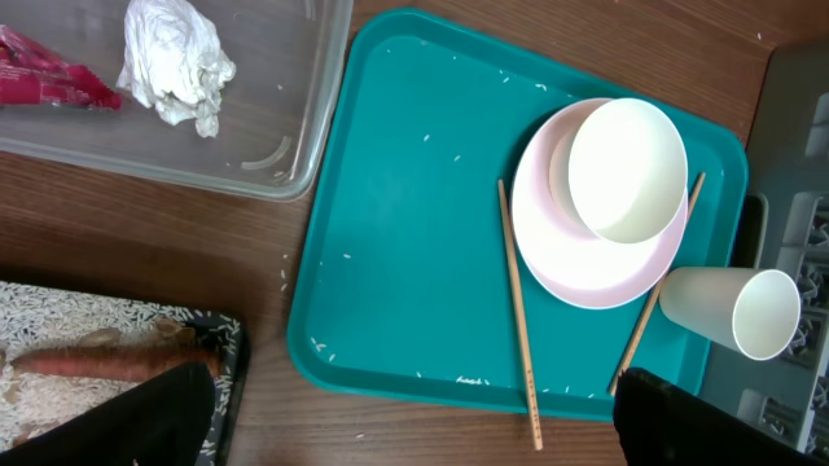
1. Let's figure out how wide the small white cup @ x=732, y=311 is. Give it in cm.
I'd estimate 6.8 centimetres.
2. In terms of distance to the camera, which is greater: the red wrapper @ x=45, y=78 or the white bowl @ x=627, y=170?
The farther one is the white bowl.
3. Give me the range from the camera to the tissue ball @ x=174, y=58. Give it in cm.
Close to 25.3 centimetres.
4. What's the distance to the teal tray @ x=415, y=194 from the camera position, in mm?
The teal tray @ x=415, y=194 sits about 346 millimetres away.
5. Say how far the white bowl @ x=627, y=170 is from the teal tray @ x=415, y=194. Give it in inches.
The distance is about 7.9 inches.
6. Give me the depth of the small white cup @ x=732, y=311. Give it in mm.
Around 338 millimetres.
